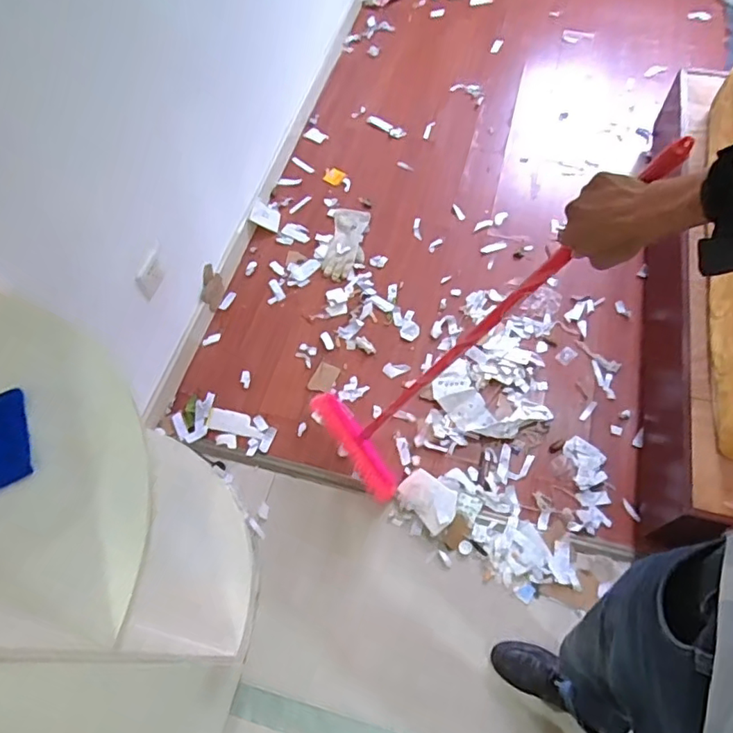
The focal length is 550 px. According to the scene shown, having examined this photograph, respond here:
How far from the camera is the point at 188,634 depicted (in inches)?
47.30

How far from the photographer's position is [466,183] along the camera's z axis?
77.30 inches

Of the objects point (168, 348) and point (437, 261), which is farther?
point (168, 348)

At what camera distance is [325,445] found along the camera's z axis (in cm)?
151.4

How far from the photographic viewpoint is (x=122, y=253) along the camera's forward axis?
1.922 m

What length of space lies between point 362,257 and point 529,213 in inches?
23.70

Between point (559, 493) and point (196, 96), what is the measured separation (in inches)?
68.73

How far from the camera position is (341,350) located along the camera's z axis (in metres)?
1.655

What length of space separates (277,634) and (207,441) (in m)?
0.531

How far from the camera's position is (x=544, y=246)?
181.8 centimetres

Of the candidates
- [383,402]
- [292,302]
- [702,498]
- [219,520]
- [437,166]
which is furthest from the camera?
[437,166]

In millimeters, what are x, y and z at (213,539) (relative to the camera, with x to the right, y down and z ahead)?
(-379, 429, 1365)

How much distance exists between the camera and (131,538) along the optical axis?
751mm

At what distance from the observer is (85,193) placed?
1812mm

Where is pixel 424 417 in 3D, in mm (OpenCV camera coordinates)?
(162, 142, 1538)

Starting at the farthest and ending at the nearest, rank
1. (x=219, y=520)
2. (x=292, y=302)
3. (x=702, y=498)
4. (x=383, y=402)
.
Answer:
(x=292, y=302) > (x=383, y=402) > (x=219, y=520) > (x=702, y=498)

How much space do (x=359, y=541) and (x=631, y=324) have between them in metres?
1.033

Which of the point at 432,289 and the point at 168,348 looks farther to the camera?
the point at 168,348

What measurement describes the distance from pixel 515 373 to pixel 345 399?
1.633 feet

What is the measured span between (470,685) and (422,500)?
0.420 m

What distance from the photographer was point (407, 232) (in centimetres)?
186.8

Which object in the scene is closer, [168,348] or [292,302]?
[292,302]

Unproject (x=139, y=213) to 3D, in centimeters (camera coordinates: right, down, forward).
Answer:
(-79.0, -53.4, 192.2)
